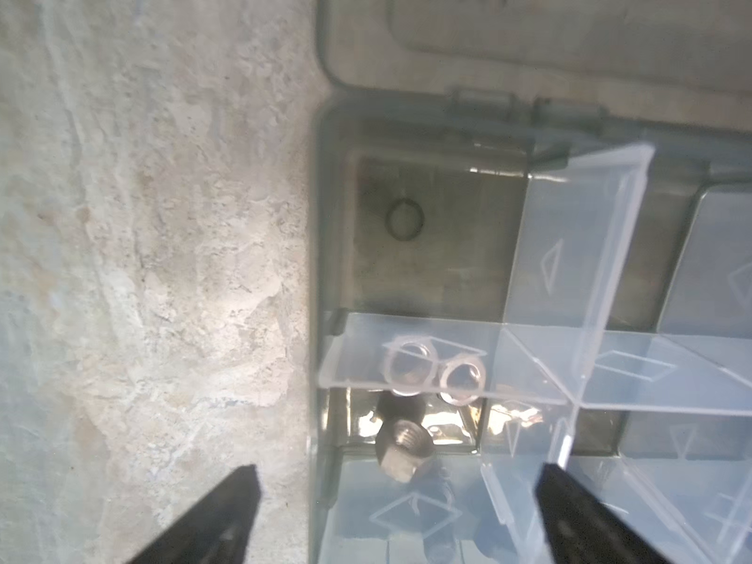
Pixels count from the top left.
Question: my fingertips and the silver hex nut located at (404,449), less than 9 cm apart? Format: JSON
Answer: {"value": true}

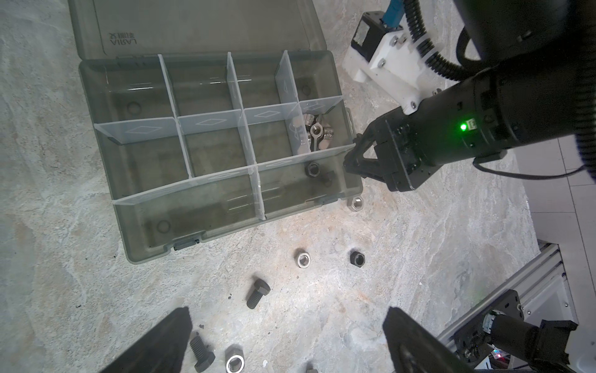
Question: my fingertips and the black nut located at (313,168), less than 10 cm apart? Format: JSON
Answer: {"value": false}

